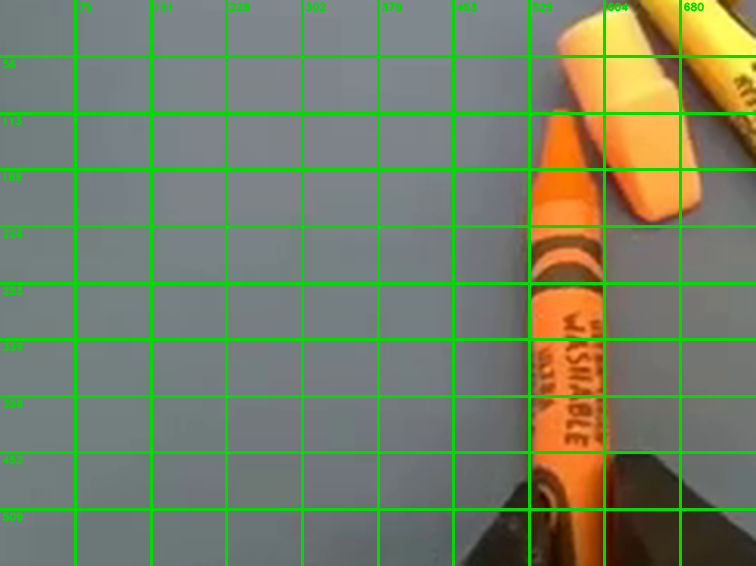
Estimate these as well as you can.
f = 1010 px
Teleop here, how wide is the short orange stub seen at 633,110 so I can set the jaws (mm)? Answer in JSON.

{"answer_mm": 11}

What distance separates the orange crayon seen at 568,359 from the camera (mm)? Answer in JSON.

{"answer_mm": 102}

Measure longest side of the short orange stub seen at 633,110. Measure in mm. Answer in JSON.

{"answer_mm": 24}

